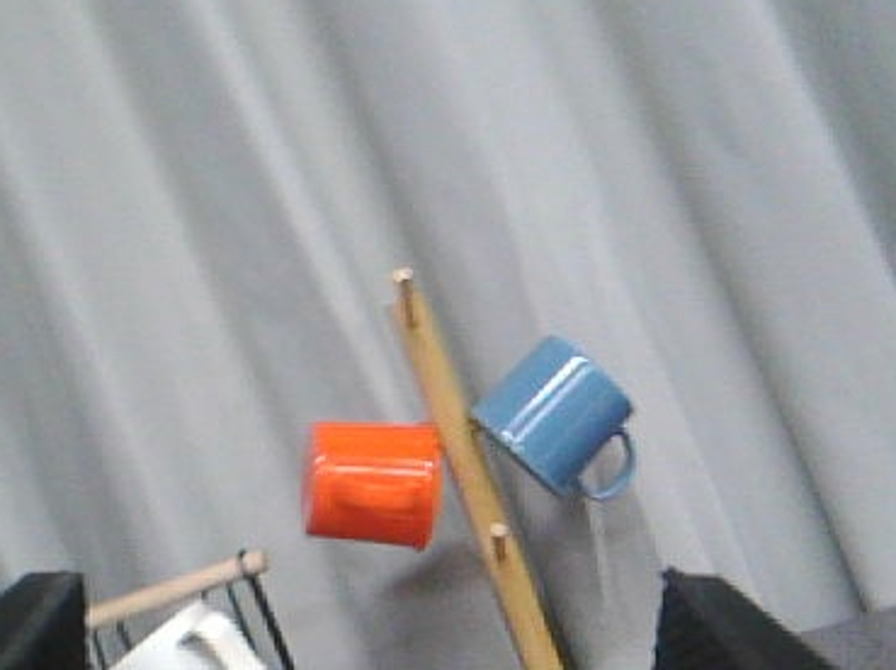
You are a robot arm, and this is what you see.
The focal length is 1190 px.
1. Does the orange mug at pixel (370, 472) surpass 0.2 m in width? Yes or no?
No.
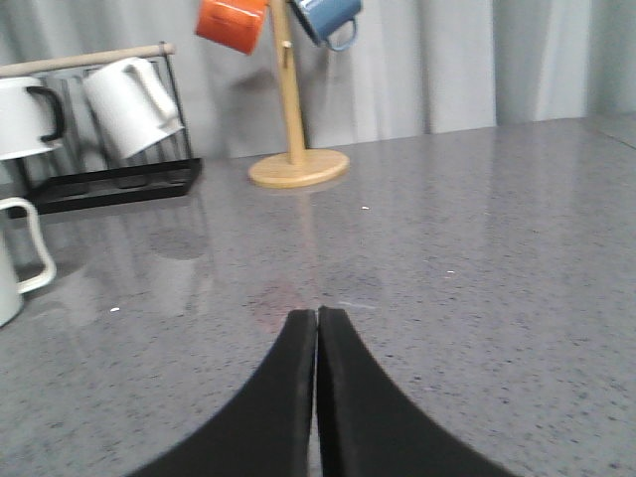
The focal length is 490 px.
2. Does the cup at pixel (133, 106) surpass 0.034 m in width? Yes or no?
Yes.
